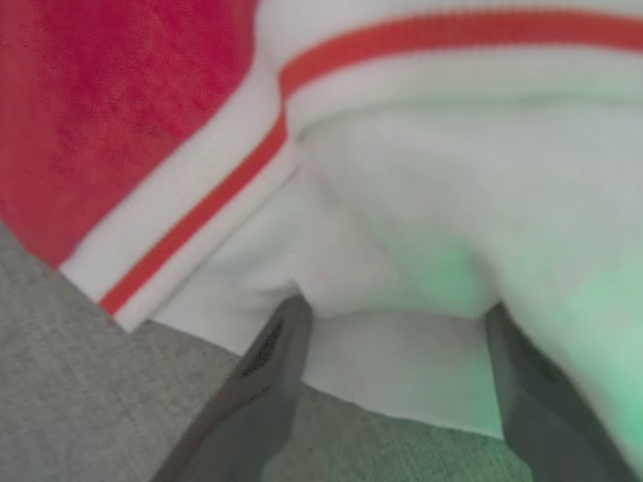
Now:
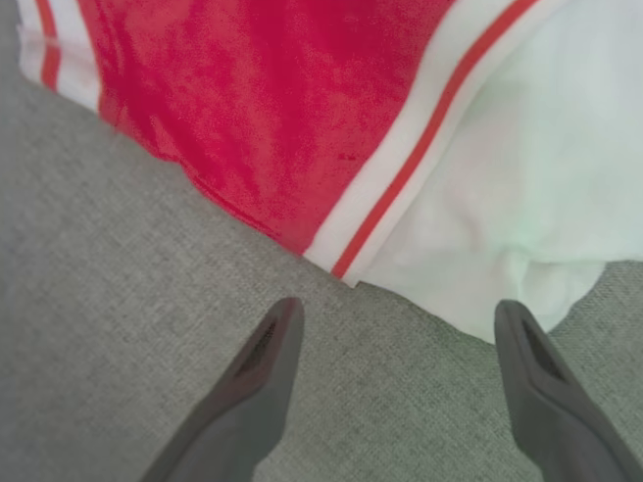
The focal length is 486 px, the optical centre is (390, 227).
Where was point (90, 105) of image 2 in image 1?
moved
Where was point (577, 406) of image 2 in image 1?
on the gripper
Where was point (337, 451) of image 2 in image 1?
out of view
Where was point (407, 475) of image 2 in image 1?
out of view
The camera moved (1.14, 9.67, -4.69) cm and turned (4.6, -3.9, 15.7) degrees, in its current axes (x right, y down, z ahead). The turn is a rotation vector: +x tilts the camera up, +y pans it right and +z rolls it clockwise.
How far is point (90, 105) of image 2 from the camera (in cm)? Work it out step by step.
Same point in image 1: it moved, so can't triangulate
Depth ≈ 14.0 cm
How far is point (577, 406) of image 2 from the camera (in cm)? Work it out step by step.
Same point in image 1: it moves with the camera, so can't triangulate
Depth ≈ 7.5 cm
